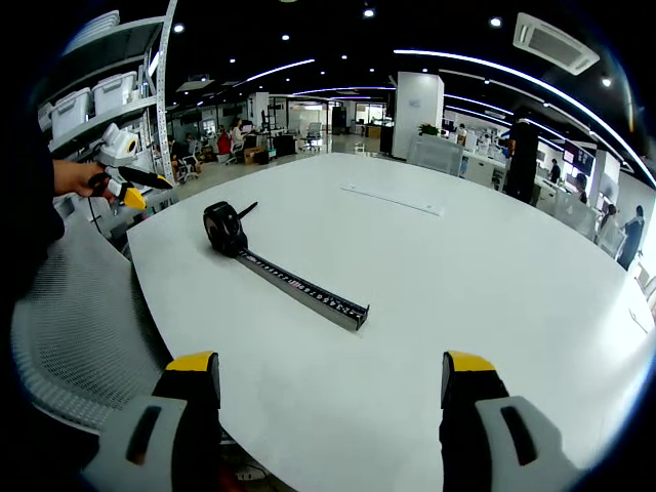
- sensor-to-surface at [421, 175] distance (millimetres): 836
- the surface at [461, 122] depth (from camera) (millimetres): 4615
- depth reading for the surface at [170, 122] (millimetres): 3982
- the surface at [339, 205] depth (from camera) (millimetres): 524
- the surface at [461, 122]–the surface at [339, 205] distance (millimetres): 6725
